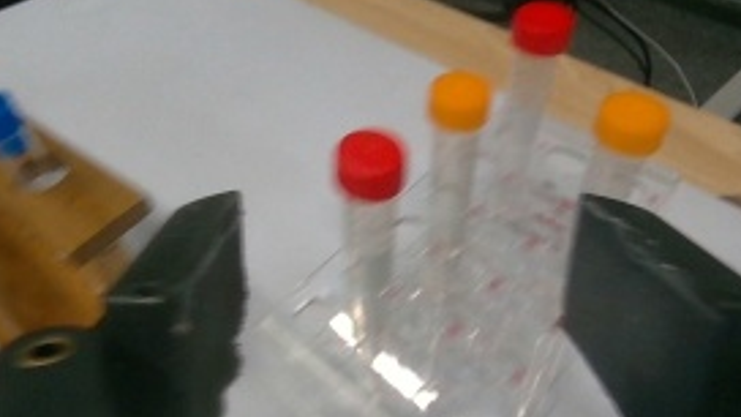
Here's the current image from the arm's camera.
the red cap at (543, 17) depth (from camera): 8 inches.
